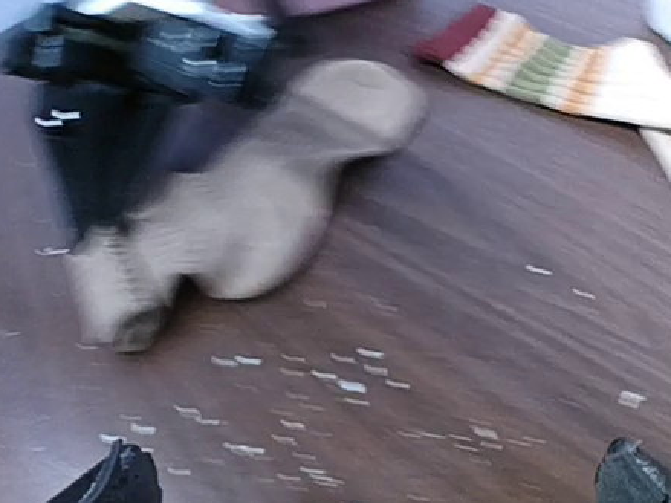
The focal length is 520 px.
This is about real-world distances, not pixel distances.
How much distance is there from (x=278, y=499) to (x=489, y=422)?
75 millimetres

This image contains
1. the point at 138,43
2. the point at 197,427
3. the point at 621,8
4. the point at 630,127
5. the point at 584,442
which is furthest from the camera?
the point at 621,8

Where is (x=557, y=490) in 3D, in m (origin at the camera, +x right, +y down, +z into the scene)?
(0.070, 0.079, 0.146)

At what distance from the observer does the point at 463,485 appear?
0.153 m

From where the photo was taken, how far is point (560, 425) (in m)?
0.160

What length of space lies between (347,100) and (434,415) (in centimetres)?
18.1

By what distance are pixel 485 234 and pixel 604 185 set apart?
0.073 metres

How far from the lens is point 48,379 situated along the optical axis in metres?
0.193

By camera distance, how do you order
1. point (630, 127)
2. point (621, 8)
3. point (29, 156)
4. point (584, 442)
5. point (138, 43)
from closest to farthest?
point (584, 442) → point (138, 43) → point (630, 127) → point (29, 156) → point (621, 8)

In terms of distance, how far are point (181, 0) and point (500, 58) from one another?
217 millimetres

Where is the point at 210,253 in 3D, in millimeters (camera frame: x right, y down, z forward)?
(-53, 1, 217)

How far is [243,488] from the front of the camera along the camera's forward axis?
160mm

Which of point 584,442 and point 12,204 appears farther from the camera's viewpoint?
point 12,204

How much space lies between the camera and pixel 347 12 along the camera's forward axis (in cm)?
39.0

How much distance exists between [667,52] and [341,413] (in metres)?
0.350

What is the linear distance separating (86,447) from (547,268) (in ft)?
0.649

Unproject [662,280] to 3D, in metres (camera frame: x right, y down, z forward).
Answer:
(0.139, 0.015, 0.192)

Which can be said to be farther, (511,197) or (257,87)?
(511,197)

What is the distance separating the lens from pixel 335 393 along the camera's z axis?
0.593ft

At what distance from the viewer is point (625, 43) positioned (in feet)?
0.911

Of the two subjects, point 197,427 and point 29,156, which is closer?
point 197,427

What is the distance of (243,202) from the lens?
23.9 cm

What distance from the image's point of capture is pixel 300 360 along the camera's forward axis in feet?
0.628
